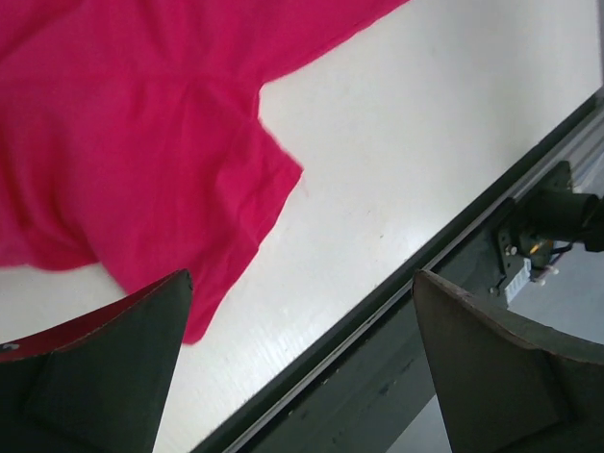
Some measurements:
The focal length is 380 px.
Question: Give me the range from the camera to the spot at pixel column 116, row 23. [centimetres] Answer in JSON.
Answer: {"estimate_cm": 20.1}

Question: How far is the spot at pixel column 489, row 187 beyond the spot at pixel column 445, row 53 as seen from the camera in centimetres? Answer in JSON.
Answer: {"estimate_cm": 7.6}

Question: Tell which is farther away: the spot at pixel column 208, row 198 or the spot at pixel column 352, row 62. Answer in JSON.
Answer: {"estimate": "spot at pixel column 352, row 62"}

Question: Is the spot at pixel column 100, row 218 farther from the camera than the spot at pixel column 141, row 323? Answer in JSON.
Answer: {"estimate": true}

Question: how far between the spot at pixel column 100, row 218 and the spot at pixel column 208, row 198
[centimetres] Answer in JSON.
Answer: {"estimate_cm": 6.4}

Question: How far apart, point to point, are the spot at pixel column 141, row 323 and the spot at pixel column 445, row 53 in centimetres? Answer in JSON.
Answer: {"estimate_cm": 37.4}

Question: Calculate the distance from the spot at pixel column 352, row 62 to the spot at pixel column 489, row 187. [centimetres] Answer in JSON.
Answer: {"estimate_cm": 24.2}

